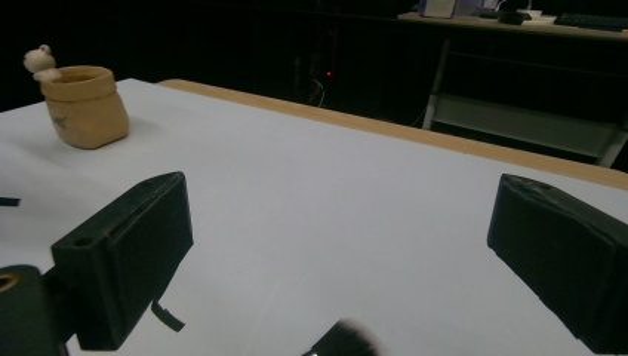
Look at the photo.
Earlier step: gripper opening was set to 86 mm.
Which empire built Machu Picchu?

The Inca Empire built Machu Picchu.

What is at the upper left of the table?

It is a tan pot with a small white figure on its rim.

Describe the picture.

Two dark gripper fingers frame a white tabletop with a tan pot at the left, a dark brush-like tip at the bottom, and a dim desk with a keyboard in the background.

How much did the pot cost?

I can't tell its price from the photo.

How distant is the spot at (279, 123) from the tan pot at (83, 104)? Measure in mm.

226

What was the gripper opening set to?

86 mm

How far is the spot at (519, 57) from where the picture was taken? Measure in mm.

1337

